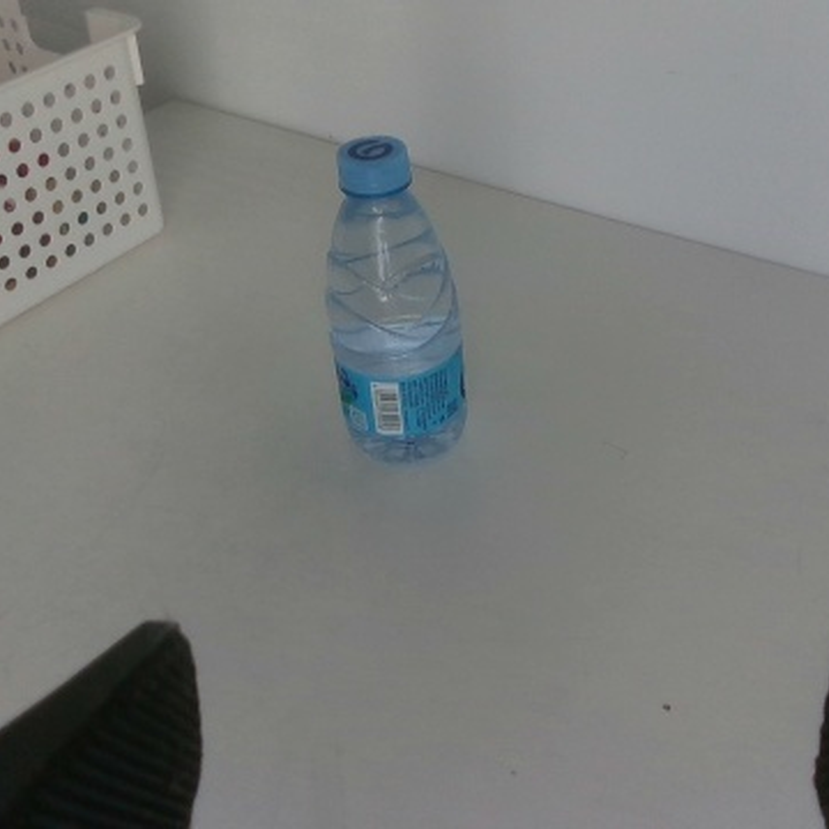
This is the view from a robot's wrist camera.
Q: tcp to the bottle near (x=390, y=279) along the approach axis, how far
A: Approx. 367 mm.
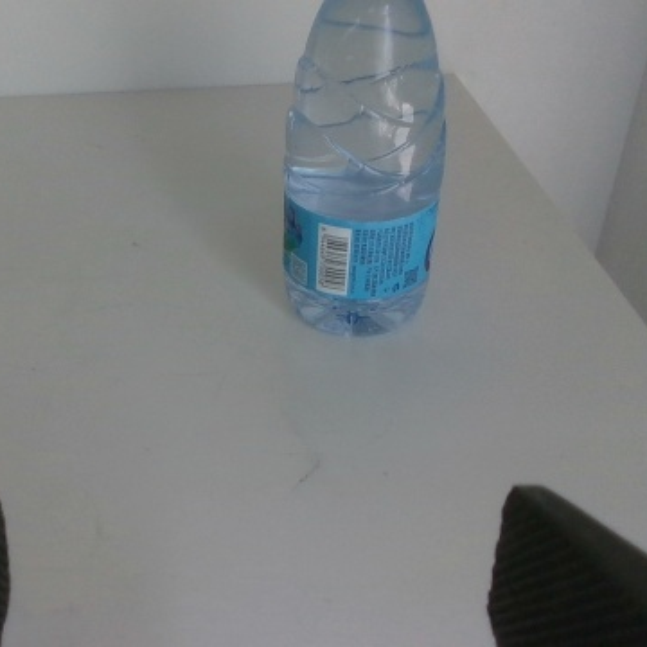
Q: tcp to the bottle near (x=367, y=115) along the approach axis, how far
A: Approx. 216 mm.
